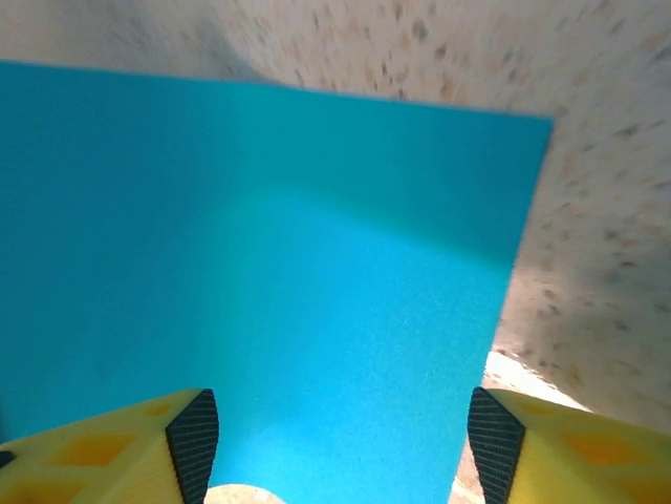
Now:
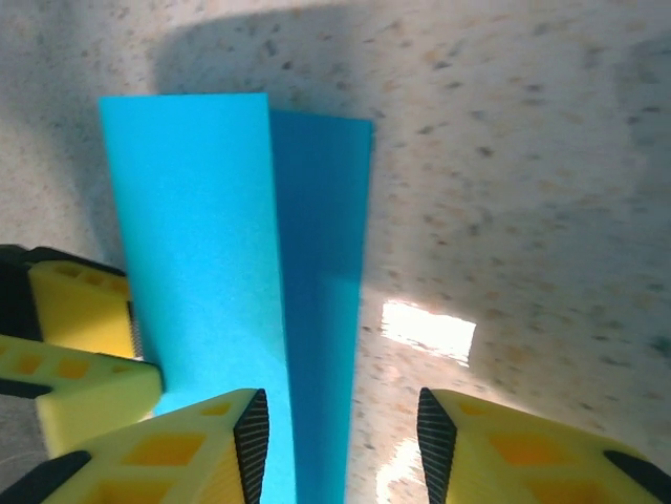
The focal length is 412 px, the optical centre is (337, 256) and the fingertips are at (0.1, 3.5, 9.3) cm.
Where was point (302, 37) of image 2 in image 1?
[465, 18]
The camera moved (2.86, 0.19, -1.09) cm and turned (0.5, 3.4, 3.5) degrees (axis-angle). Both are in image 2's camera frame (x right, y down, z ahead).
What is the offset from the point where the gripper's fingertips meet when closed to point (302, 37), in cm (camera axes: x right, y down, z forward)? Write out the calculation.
In image 1: (465, 18)
Lens distortion: small
Without the rotation = (465, 18) rotated by (-0.5, -3.4, -3.5) degrees = (424, 20)
Shift in x = 424 - 302 = 122 px
Pixels from centre = 424 - 337 = 87 px
Depth = (focal length * move right - pixels from centre * move ahead) / shift = (412 * 2.86 - 87 * (-1.09)) / 122 = (1178.32 - (-94.83)) / 122 = 1273.15 / 122 = 10.4 cm
Right of the camera = (x - centre x) * depth / focal length = (302 - 337) * 10.4 / 412 = -0.9 cm
Down from the camera = (y - centre y) * depth / focal length = (37 - 256) * 10.4 / 412 = -5.5 cm
Offset = (right, down, depth) - fingertips = (-0.9, -5.5, 10.4) - (0.1, 3.5, 9.3) = (-1.0, -9.0, 1.1) cm
Between the fingers? no
